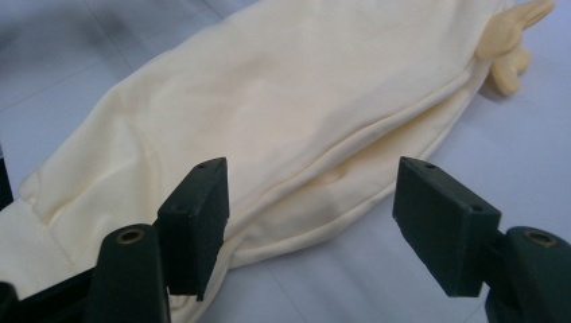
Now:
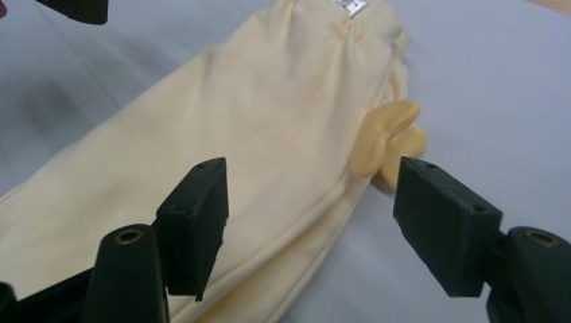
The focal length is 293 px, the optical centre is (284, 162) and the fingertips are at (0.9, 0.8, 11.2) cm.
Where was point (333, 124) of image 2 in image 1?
[456, 27]
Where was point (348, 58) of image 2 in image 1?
out of view
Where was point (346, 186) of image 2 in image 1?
[472, 73]
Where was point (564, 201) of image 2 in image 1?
out of view
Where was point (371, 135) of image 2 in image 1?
[503, 26]
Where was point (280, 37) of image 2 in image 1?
out of view
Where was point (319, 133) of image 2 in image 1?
[442, 34]
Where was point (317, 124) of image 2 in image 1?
[439, 27]
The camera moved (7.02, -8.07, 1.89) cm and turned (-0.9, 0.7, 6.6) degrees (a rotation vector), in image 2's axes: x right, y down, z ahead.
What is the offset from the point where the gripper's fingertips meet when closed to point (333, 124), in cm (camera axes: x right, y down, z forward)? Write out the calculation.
Same point in image 1: (456, 27)
Lens distortion: small
Without the rotation = (456, 27) rotated by (0.9, -0.7, -6.6) degrees = (436, 4)
Parallax in y = 4 - 124 = -120 px
Pixels from centre = 4 - 162 = -158 px
Depth = (focal length × move down - pixels from centre × move ahead) / parallax = (293 × (-8.07) - (-158) × 1.89) / (-120) = (-2364.51 - (-298.62)) / (-120) = -2065.89 / (-120) = 17.2 cm
Right of the camera = (x - centre x) × depth / focal length = (333 - 284) × 17.2 / 293 = 2.9 cm
Down from the camera = (y - centre y) × depth / focal length = (124 - 162) × 17.2 / 293 = -2.2 cm
Offset = (right, down, depth) - fingertips = (2.9, -2.2, 17.2) - (0.9, 0.8, 11.2) = (2.0, -3.0, 6.0) cm
If I closed now, would that point be between the fingertips? no
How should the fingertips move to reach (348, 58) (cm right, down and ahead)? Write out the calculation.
Same point in image 1: out of view, so can't triangulate
Depth ≈ 17.4 cm
Right of the camera = (x - centre x) × depth / focal length = (348 - 284) × 17.4 / 293 = 3.8 cm
Down from the camera = (y - centre y) × depth / focal length = (58 - 162) × 17.4 / 293 = -6.2 cm
Offset = (right, down, depth) - fingertips = (3.8, -6.2, 17.4) - (0.9, 0.8, 11.2) = (2.9, -7.0, 6.2) cm
If I closed now, would that point be between the fingertips? no
